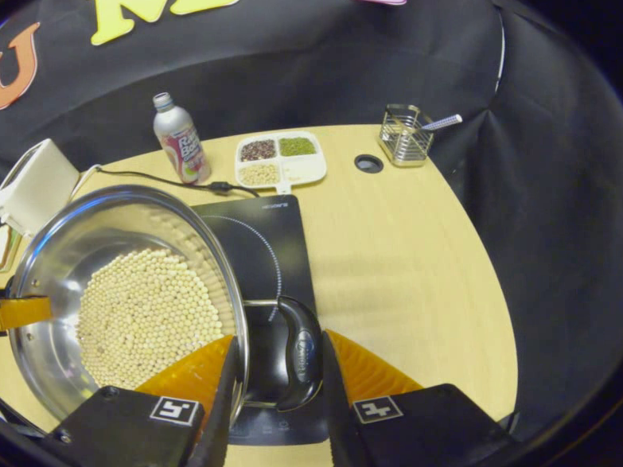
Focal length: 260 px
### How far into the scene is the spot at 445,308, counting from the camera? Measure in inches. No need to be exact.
I'd say 12 in.

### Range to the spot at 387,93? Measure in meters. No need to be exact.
I'd estimate 0.54 m.

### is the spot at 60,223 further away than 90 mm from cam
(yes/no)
Yes

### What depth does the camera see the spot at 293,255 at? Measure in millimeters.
It's 289 mm away.

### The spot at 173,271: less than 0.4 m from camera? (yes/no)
Yes

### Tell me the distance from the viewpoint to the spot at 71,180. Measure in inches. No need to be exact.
Somewhere near 16 in.

